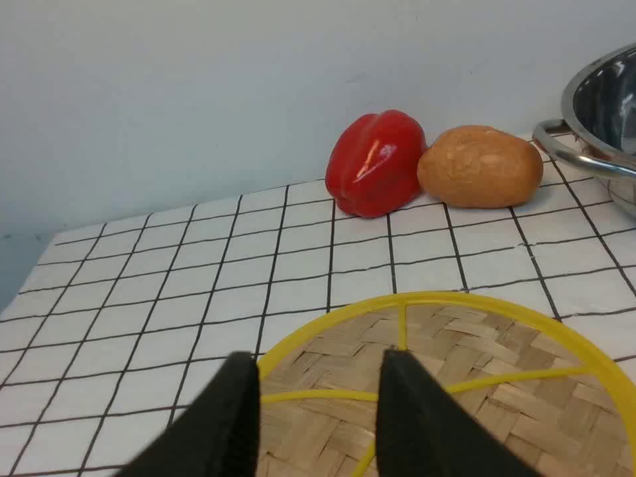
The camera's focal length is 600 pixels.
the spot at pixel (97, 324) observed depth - 46.0 cm
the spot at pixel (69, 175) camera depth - 59.0 cm
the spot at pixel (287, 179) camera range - 59.5 cm
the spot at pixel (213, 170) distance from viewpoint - 59.0 cm
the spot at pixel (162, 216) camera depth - 59.5 cm
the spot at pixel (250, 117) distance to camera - 55.9 cm
